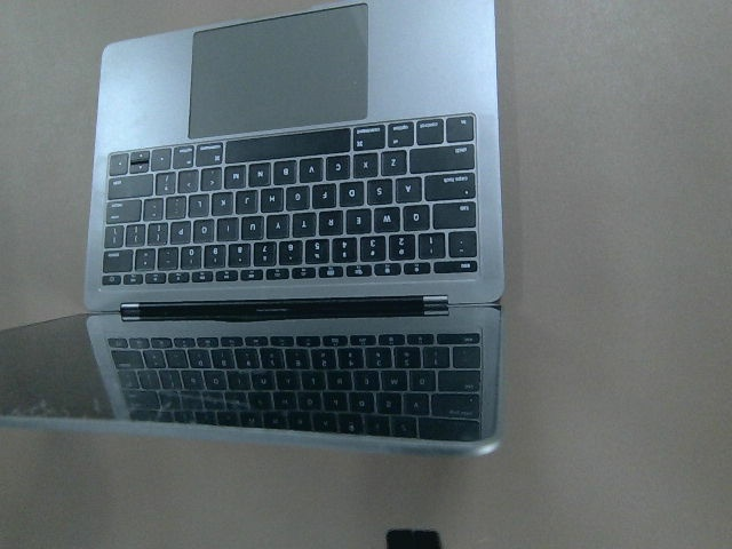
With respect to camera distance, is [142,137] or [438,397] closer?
[438,397]

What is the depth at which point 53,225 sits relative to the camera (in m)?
0.422

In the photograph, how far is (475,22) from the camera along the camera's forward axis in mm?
344

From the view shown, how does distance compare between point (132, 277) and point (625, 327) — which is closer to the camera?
point (625, 327)

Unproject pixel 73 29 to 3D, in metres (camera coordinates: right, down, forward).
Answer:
(-0.246, -0.205, 0.442)

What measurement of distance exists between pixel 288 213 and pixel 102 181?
159mm

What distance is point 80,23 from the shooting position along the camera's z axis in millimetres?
441

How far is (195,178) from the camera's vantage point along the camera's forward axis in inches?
15.04

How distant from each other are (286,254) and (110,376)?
6.28 inches

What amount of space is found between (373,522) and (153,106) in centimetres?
33.4

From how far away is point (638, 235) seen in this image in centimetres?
30.9

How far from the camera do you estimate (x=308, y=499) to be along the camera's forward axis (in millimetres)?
340

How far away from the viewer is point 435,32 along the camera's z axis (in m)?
0.350

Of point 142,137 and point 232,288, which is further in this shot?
point 142,137

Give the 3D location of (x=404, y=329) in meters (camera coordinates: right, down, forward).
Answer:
(0.020, 0.031, 0.283)

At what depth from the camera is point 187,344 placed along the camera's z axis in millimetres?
271

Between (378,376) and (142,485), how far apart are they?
26.8 centimetres

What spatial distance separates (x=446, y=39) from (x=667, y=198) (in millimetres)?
169

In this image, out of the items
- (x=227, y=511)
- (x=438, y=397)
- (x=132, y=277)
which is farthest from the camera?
(x=132, y=277)

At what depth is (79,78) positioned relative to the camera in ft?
1.422

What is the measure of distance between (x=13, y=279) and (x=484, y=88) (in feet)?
1.283

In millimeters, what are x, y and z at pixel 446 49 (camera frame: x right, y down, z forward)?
(52, -146, 346)

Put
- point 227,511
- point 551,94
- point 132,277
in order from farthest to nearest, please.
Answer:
point 132,277, point 227,511, point 551,94
